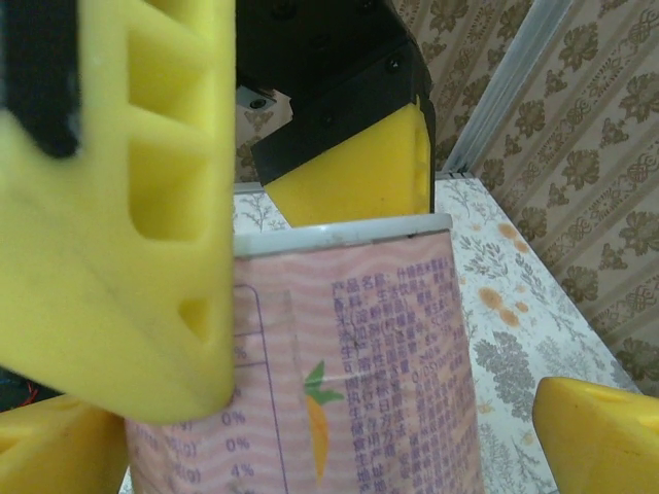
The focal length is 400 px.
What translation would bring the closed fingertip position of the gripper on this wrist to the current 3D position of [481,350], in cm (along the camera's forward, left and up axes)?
(48.9, -21.5, -11.5)

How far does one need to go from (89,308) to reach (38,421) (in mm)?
52

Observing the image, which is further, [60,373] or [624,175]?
[624,175]

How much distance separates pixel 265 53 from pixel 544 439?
12.0 centimetres

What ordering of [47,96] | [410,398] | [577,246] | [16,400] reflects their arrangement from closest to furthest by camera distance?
1. [47,96]
2. [410,398]
3. [16,400]
4. [577,246]

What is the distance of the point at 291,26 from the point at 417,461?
3.98 inches

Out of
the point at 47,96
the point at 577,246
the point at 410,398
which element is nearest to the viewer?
the point at 47,96

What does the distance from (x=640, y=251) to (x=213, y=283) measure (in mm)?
724

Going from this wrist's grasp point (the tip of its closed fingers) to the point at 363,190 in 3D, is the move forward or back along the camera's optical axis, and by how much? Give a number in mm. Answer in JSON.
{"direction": "forward", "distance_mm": 32}

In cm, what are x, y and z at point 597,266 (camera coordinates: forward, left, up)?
(65.7, -43.8, -3.2)

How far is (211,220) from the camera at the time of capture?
48mm

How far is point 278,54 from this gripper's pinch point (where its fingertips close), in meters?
0.093

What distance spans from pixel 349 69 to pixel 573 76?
700 millimetres

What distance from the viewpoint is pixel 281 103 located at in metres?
0.660

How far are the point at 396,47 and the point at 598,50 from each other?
26.72 inches

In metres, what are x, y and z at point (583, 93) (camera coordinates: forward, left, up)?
(0.646, -0.408, 0.250)

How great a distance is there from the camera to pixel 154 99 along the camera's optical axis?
0.045m

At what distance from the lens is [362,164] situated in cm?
12.5

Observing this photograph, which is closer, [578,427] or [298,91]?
[578,427]

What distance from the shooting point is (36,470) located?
0.063m

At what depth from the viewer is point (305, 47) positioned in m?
0.112

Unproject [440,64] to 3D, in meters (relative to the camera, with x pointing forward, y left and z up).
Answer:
(0.700, -0.189, 0.320)

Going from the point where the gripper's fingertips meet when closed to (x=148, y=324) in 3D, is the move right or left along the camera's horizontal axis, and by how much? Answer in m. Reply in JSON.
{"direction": "left", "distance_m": 0.020}

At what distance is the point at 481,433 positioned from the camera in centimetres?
50.2

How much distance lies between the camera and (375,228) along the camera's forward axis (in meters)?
0.060

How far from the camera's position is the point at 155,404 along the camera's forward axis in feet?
0.156

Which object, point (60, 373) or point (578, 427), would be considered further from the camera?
point (578, 427)
